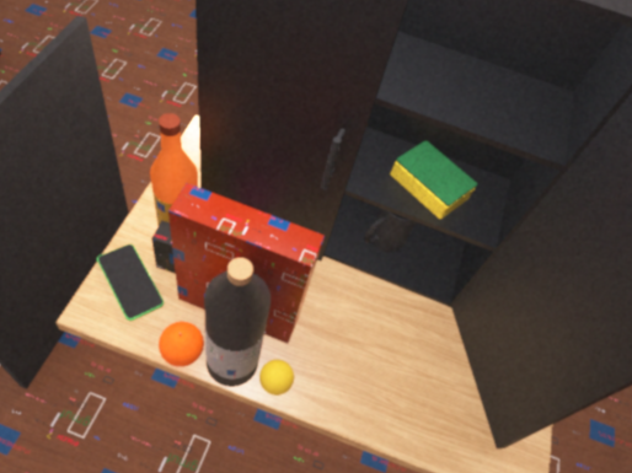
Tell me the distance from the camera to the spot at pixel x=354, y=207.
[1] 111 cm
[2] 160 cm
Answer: 1
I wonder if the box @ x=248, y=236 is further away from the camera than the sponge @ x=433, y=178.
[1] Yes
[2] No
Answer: 2
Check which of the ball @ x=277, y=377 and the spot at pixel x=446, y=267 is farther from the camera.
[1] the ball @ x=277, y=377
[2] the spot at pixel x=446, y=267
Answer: 2
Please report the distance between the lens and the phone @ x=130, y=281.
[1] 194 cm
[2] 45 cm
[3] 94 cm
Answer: 3
